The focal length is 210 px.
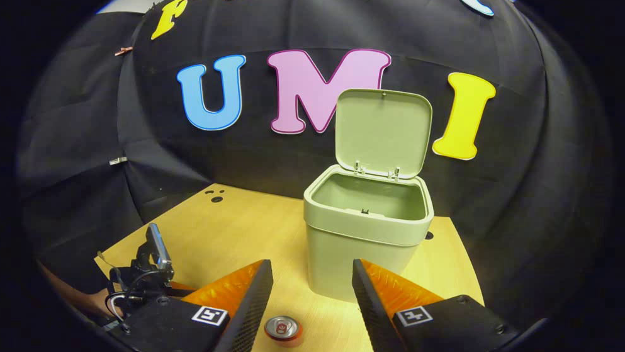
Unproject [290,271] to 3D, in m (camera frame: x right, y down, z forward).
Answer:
(-0.055, 0.269, 0.448)

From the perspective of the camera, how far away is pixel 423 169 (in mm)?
560

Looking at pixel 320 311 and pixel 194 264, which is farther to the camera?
pixel 194 264

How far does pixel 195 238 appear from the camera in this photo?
0.544 m

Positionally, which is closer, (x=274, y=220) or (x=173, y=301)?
(x=173, y=301)

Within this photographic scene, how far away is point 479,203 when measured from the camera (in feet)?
1.807

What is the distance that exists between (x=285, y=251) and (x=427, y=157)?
0.517m

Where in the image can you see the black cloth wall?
[99, 134]

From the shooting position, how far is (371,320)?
0.258ft

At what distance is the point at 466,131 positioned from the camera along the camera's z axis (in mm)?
446

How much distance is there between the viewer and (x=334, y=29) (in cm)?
41.0

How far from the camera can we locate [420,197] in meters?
0.328

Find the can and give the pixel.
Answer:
(283, 329)

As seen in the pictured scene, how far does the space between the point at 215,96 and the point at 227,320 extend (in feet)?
2.378

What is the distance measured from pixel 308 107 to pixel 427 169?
0.418 m

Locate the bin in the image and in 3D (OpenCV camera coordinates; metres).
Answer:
(366,242), at (0.075, 0.103, 0.259)

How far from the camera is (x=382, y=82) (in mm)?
458

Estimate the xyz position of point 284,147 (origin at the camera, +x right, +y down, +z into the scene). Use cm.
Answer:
(-9.1, -10.6, 65.9)

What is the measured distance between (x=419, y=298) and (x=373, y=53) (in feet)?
1.853

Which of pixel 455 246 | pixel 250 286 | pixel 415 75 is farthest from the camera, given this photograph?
pixel 455 246
